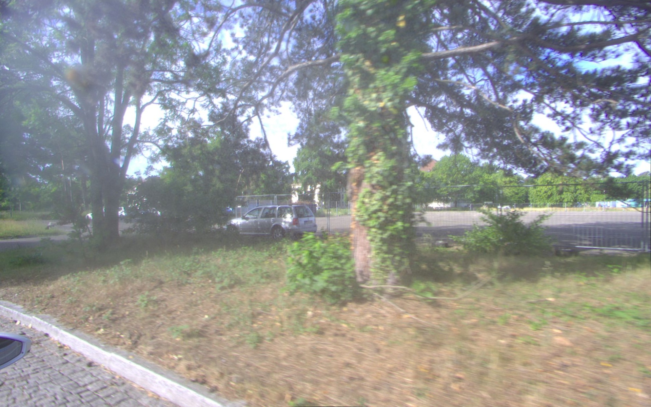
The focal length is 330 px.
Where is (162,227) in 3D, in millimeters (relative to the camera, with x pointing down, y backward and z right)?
(534, -10427, -5130)

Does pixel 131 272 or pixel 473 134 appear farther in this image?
pixel 473 134

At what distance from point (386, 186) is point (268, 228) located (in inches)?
400

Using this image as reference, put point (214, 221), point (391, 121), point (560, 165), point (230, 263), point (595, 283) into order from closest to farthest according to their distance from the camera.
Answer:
point (391, 121)
point (595, 283)
point (230, 263)
point (560, 165)
point (214, 221)

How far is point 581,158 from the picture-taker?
7.72 meters

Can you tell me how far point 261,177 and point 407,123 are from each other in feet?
29.3

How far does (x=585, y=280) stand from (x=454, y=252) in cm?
439

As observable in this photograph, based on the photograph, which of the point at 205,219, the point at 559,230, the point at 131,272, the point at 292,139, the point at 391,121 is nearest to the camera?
the point at 391,121

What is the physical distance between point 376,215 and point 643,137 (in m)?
7.23

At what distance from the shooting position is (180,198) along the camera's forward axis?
11319 mm

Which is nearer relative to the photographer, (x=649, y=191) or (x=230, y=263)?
(x=230, y=263)

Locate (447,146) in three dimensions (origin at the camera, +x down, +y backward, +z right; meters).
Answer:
(-2.27, -12.45, 4.54)

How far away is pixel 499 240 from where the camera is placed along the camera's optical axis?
906 cm

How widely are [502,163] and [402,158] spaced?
421 inches

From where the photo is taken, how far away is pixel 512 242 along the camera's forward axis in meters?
8.81

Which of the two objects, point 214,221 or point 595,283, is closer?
point 595,283

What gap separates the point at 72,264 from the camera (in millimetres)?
7583

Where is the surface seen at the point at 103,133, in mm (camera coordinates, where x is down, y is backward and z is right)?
(-2399, -10834, -7223)

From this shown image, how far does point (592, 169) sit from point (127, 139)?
47.2ft

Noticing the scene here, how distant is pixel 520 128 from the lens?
1045 cm

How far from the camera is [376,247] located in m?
3.88

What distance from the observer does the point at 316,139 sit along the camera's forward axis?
1211 cm

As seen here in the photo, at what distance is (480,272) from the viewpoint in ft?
18.7
